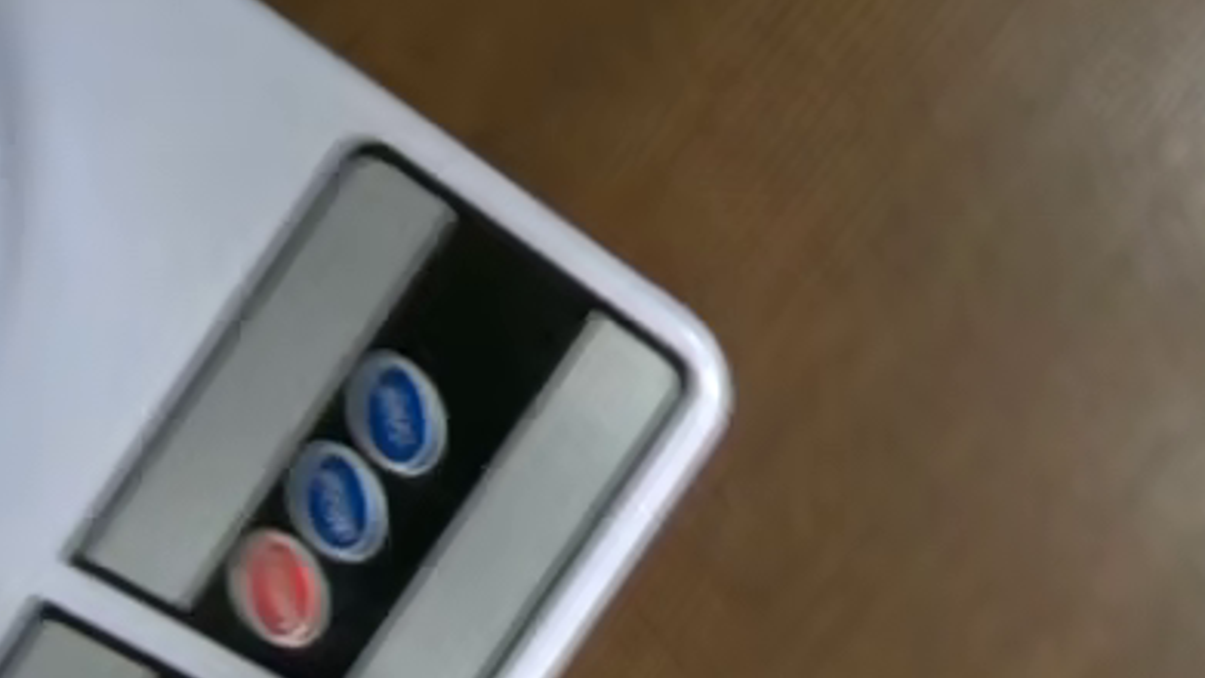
[INFO] the red button depth from viewpoint: 0.14 m
[INFO] the white scale distance to camera: 0.13 m
[INFO] dist the white scale at column 235, row 420 to the red button at column 278, row 590: 0.02 m
